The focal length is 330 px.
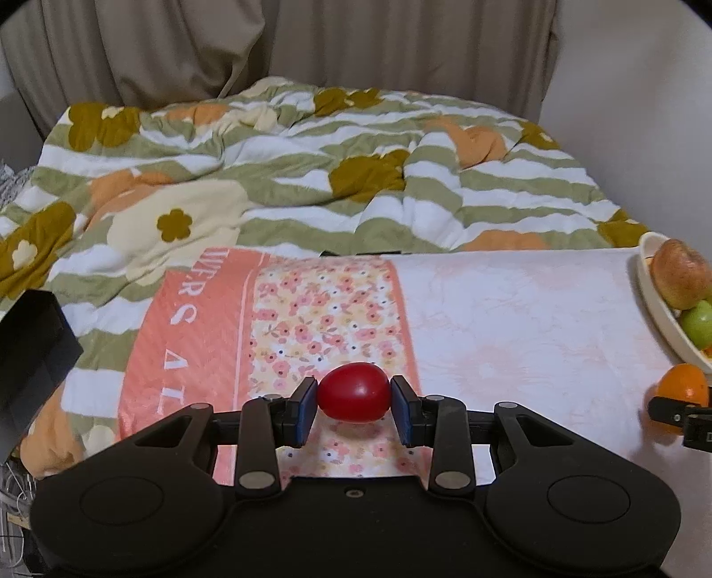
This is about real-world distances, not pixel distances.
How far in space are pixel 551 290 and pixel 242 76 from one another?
1186 millimetres

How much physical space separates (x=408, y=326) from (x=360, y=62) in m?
1.23

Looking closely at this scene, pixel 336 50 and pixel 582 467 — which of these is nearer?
pixel 582 467

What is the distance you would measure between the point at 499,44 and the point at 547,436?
1.50 meters

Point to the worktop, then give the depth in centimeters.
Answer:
(512, 320), 23.9 centimeters

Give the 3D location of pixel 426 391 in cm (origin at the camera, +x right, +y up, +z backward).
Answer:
(4.4, -5.2, -20.5)

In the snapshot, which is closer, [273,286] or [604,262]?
[273,286]

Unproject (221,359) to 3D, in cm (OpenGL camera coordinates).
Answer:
(-8.9, -3.3, -20.6)

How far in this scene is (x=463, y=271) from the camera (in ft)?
0.87

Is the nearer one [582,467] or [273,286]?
[582,467]

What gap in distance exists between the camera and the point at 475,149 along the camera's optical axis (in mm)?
731

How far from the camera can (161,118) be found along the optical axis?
65.3cm

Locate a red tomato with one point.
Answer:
(354,391)

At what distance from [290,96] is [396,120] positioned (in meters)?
0.33

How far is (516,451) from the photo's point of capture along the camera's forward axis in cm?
7.0

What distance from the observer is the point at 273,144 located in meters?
0.67

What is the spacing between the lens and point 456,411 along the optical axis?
9.9cm

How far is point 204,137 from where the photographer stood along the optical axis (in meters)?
0.68

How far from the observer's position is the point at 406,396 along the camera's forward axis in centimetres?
12.1
